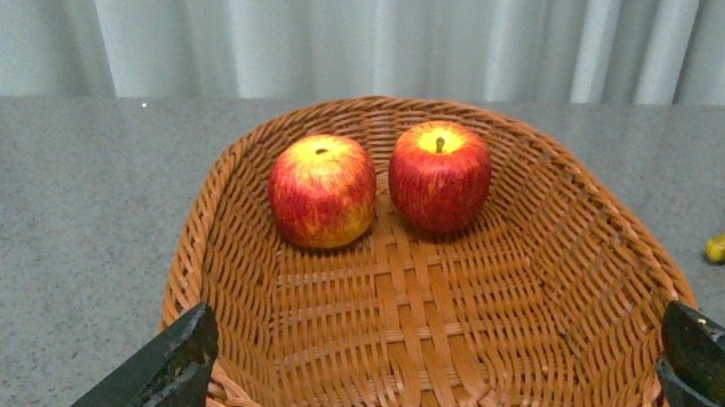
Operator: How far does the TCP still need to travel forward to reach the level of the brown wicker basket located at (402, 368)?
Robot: 11.0 cm.
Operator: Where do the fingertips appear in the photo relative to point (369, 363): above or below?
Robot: Above.
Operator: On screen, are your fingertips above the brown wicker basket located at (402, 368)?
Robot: Yes.
